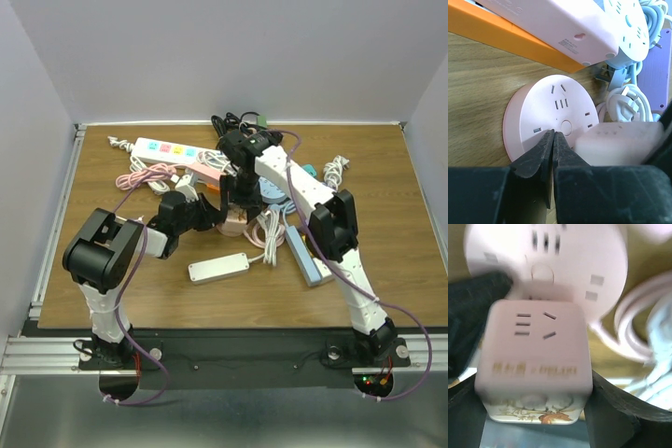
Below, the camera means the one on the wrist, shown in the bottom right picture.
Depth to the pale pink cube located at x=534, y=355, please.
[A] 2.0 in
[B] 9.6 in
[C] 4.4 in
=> [C] 4.4 in
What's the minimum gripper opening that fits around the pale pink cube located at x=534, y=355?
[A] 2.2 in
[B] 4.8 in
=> [A] 2.2 in
